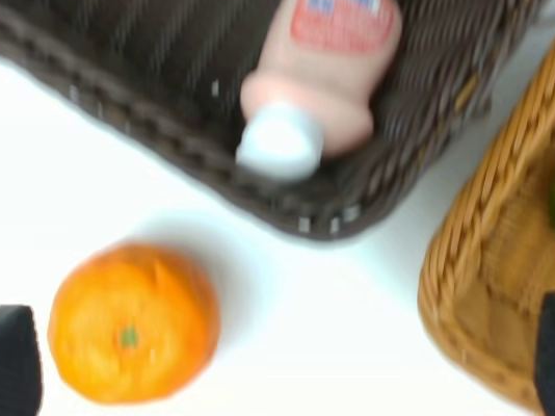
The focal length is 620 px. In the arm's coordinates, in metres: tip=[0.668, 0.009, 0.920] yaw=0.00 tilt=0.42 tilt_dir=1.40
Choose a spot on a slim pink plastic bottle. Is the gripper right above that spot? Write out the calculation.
Slim pink plastic bottle: at (335, 30)
Where the gripper would land: (246, 239)
Error right in the image ≈ 0.036 m
Error up in the image ≈ 0.092 m
Image right, in the arm's axes = (cos(yaw), sin(yaw)) = (cos(0.00), sin(0.00)) = (1.000, 0.000)
Image up, in the arm's axes = (-sin(yaw), cos(yaw)) = (0.000, 1.000)
Move = error right * image right + error up * image up = 0.036 * (1.000, 0.000) + 0.092 * (0.000, 1.000) = (0.036, 0.092) m
New position = tip + move = (0.668, 0.009) + (0.036, 0.092) = (0.704, 0.101) m
Length of the move = sqrt(0.036^2 + 0.092^2) = 0.099 m
Lined up (within 0.02 m)? 0.099 >= 0.02, so no
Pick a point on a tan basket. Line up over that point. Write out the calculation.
Tan basket: at (494, 257)
Where the gripper would land: (246, 239)
Error right in the image ≈ 0.115 m
Error up in the image ≈ -0.008 m
Image right, in the arm's axes = (cos(yaw), sin(yaw)) = (cos(0.00), sin(0.00)) = (1.000, 0.000)
Image up, in the arm's axes = (-sin(yaw), cos(yaw)) = (0.000, 1.000)
Move = error right * image right + error up * image up = 0.115 * (1.000, 0.000) + (-0.008) * (0.000, 1.000) = (0.115, -0.008) m
New position = tip + move = (0.668, 0.009) + (0.115, -0.008) = (0.783, 0.001) m
Length of the move = sqrt(0.115^2 + (-0.008)^2) = 0.115 m
Lined up to begin with (within 0.02 m)? 0.115 >= 0.02, so no
